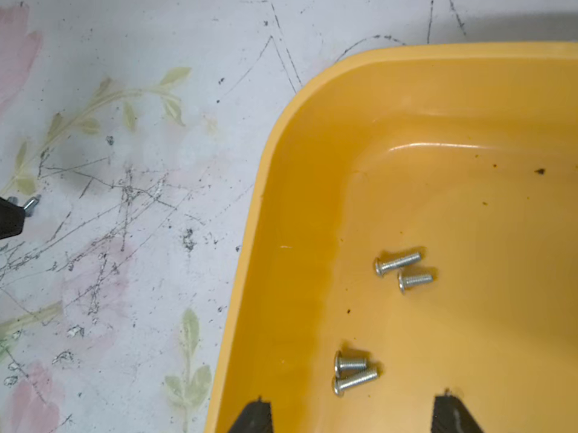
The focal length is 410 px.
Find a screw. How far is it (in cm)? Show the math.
Pixel: (411, 259)
Edges: (374, 268), (421, 259)
Size in the image = √((421 - 374)² + (268 - 259)²) = 48 px
Actual size ≈ 2.3 cm
Distance = focal length · actual size / size in the image = 410 · 2.3 / 48 = 19.6 cm
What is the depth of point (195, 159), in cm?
27.0
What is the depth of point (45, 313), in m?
0.301
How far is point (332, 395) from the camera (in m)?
0.202
